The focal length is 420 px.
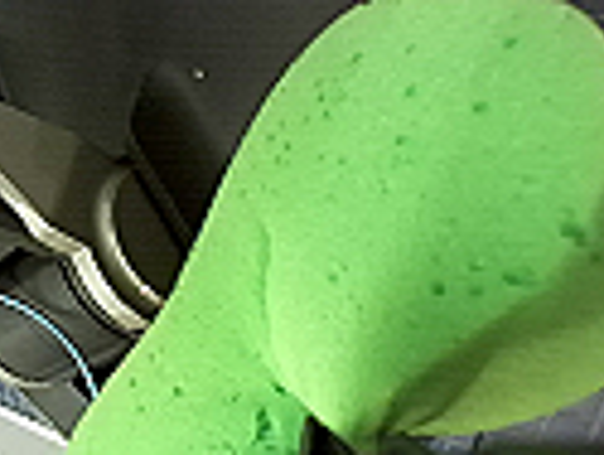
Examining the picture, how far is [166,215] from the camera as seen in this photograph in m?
0.268

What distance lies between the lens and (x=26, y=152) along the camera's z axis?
0.729 ft

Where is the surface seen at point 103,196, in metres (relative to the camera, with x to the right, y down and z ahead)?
(-0.119, -0.019, 0.243)

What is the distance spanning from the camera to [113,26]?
0.996 ft

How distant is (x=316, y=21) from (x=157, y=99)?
0.118 metres

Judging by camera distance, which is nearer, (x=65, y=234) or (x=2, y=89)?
(x=65, y=234)

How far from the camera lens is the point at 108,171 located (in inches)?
10.04

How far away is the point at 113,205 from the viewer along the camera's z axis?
24.1 centimetres

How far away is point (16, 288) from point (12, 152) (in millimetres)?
85

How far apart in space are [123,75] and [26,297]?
175mm

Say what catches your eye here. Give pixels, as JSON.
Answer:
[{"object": "sponge", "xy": [437, 244]}]

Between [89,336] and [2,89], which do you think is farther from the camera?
[2,89]

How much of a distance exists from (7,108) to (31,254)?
8.5 cm

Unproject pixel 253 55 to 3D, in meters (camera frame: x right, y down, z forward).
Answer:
(-0.030, -0.106, 0.259)

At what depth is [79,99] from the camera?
1.108 ft

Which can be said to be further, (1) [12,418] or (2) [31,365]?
(1) [12,418]

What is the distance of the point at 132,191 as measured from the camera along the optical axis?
25.7 cm

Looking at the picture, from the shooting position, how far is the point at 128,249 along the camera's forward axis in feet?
0.779
